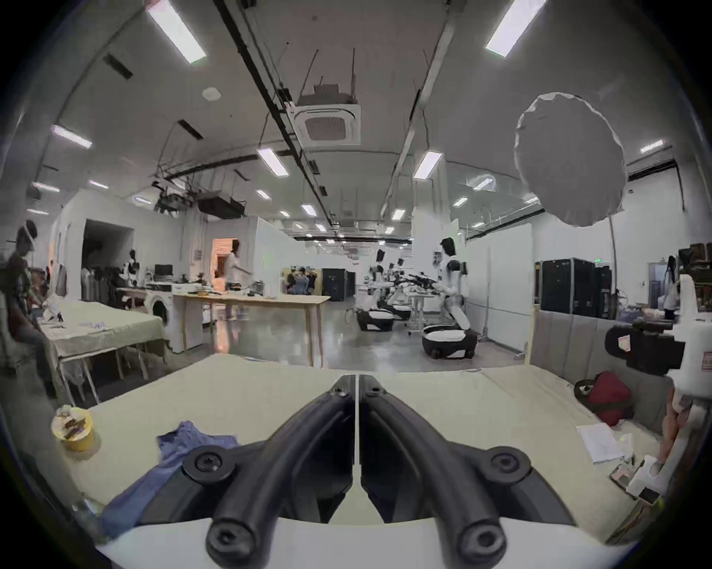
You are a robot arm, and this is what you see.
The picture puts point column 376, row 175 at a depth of 23.3 feet.
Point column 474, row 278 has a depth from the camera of 11.6 feet.
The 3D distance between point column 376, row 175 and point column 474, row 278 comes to 18.1 feet.
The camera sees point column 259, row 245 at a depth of 22.1 feet.
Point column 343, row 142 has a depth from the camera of 9.9 feet.
